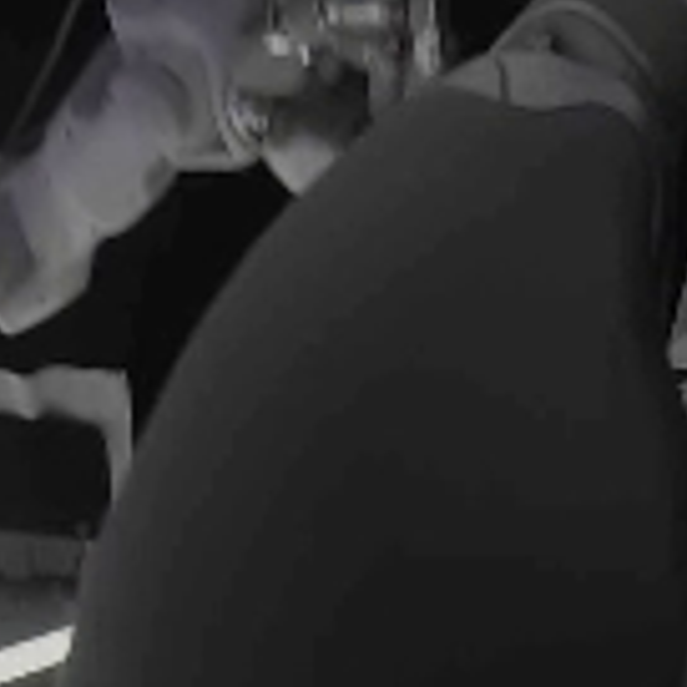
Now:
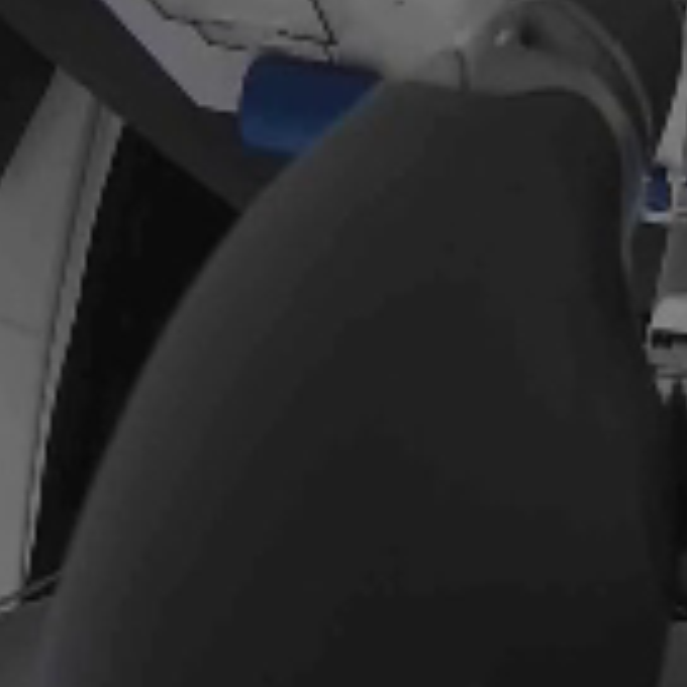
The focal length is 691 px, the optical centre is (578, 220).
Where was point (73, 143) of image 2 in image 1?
out of view
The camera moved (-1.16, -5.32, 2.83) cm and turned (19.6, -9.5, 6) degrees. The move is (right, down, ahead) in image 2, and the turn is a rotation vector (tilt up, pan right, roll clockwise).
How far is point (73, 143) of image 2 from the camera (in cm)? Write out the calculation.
Same point in image 1: out of view, so can't triangulate
Depth ≈ 147.2 cm
